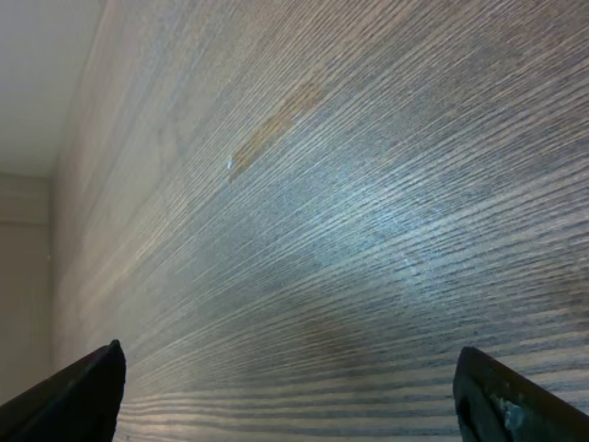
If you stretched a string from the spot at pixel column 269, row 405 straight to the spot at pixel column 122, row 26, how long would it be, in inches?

18.0

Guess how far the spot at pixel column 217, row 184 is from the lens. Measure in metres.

0.263

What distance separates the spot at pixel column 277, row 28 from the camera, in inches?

8.6

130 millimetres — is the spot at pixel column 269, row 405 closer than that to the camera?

nope

